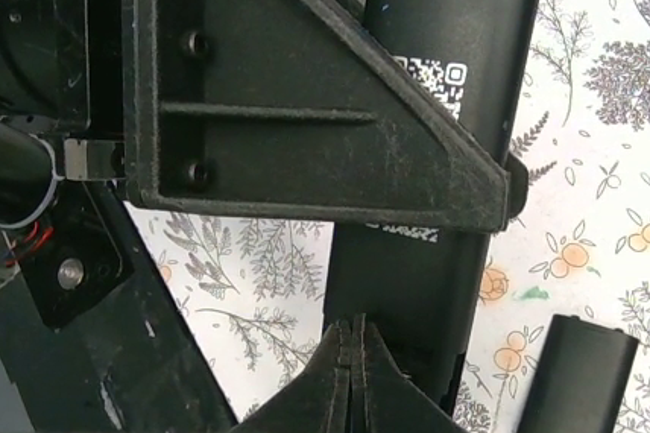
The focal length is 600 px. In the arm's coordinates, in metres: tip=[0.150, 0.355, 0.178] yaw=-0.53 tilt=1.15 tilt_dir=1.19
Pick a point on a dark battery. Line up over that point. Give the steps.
Dark battery: pixel (454, 17)
Going straight down, the gripper lands at: (459, 376)
Gap right in the image ~ 0.033 m
Gap up in the image ~ 0.063 m
Image right, in the arm's axes = (cos(yaw), sin(yaw)) = (cos(-0.53), sin(-0.53)) = (0.863, -0.506)
Image up, in the arm's axes = (-sin(yaw), cos(yaw)) = (0.506, 0.863)
Move = gap right * image right + gap up * image up = 0.033 * (0.863, -0.506) + 0.063 * (0.506, 0.863) = (0.060, 0.038) m
New position = tip + move = (0.150, 0.355) + (0.060, 0.038) = (0.210, 0.393) m
Length of the move = sqrt(0.060**2 + 0.038**2) = 0.071 m
Lined up before the move (within 0.02 m)? 0.071 >= 0.02, so no
